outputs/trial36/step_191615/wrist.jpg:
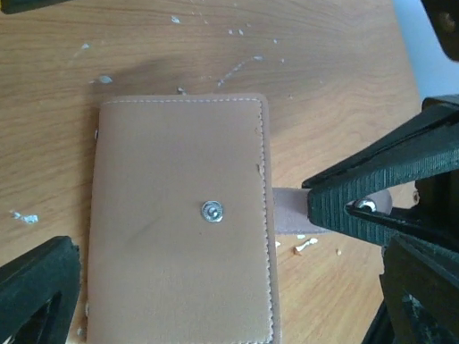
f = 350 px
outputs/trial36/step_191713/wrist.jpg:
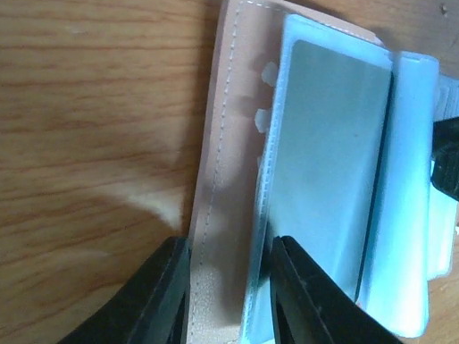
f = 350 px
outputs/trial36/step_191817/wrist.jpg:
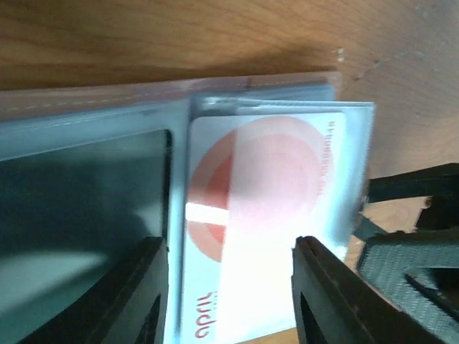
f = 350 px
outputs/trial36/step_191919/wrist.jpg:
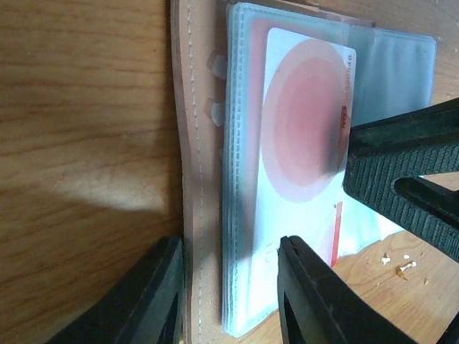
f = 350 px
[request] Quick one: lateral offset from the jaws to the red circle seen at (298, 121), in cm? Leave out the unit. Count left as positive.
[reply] -2.1
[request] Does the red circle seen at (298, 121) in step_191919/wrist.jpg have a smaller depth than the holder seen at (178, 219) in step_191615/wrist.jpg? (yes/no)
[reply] yes
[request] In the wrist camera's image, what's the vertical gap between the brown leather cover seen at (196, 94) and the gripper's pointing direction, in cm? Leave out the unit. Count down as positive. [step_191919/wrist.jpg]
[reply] -4.2
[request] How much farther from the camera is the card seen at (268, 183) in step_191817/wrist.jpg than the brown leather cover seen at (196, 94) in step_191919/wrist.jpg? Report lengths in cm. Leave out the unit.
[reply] 2.9
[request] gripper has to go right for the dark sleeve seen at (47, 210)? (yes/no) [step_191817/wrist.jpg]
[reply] no
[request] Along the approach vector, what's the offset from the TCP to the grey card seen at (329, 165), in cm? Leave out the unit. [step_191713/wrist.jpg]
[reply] 2.3
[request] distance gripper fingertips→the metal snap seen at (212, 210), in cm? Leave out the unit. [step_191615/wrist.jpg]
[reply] 5.1
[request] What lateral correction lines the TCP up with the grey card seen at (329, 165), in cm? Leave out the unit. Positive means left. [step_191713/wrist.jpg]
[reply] -3.2
